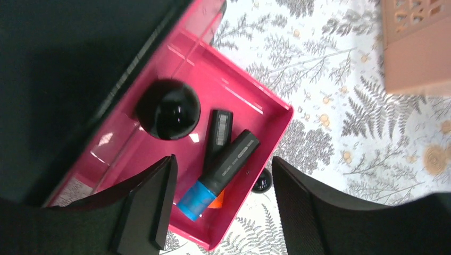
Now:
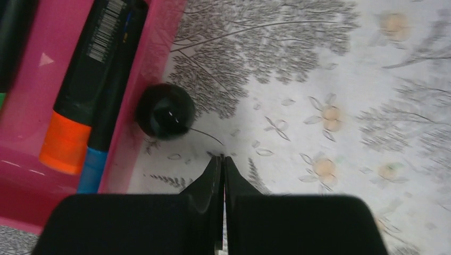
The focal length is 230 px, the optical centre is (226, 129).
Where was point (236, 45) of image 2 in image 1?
[284, 152]
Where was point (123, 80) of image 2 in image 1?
[247, 162]
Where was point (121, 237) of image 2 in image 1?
on the gripper
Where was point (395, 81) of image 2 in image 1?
[347, 180]
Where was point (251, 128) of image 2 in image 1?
hidden
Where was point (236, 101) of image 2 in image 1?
hidden
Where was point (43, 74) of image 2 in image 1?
[194, 149]
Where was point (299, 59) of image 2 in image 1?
[310, 163]
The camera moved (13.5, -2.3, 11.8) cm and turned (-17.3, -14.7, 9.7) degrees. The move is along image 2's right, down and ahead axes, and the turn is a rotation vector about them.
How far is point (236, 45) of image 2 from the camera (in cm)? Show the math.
In image 1: (284, 152)
Lens distortion: small
Without the rotation = (284, 152) rotated by (17.3, 14.7, -9.7) degrees = (352, 63)
Parallax in x = 352 - 236 = 116 px
Pixels from centre = 352 - 226 = 126 px
Depth = (focal length · move right - pixels from centre · move ahead) / parallax = (230 · 13.5 - 126 · 11.8) / 116 = (3105 - 1486.8) / 116 = 1618.2 / 116 = 14.0 cm
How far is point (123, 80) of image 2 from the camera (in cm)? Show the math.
In image 1: (247, 162)
Lens distortion: small
Without the rotation = (247, 162) rotated by (17.3, 14.7, -9.7) degrees = (309, 82)
Parallax in x = 309 - 123 = 186 px
Pixels from centre = 309 - 226 = 83 px
Depth = (focal length · move right - pixels from centre · move ahead) / parallax = (230 · 13.5 - 83 · 11.8) / 186 = (3105 - 979.4) / 186 = 2125.6 / 186 = 11.4 cm
